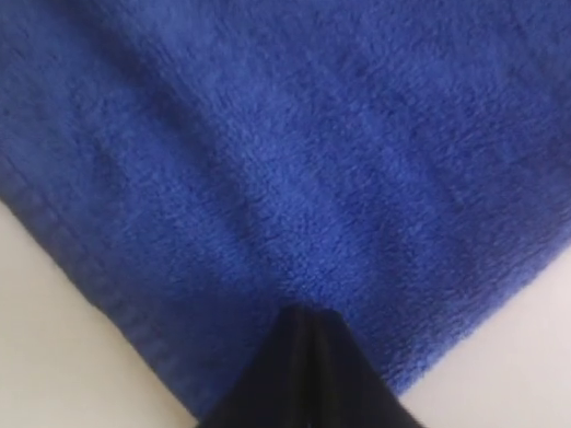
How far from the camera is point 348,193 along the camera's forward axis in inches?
4.77

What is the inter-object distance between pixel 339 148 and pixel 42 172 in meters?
0.07

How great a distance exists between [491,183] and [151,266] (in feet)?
0.26

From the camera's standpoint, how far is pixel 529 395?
129mm

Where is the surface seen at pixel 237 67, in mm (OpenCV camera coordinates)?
(-11, -33, 121)

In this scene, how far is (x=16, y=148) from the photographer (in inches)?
4.70

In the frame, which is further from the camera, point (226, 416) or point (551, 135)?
point (551, 135)

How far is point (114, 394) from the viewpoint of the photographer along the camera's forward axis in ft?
0.41

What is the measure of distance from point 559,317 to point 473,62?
0.211 ft

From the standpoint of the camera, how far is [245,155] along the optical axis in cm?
11.9

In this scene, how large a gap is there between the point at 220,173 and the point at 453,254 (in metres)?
0.06

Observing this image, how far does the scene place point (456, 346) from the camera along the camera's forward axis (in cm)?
12.6

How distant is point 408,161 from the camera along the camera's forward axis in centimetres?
12.2

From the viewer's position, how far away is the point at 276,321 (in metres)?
0.11

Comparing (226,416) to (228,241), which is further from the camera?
(228,241)

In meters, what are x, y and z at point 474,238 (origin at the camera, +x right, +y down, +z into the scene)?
(0.043, 0.006, 0.122)

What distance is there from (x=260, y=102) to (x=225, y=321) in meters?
0.05

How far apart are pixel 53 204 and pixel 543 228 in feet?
0.36

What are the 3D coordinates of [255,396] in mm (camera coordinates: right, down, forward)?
(-4, 27, 82)

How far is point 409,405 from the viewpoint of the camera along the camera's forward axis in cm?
12.7

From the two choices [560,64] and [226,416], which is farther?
[560,64]
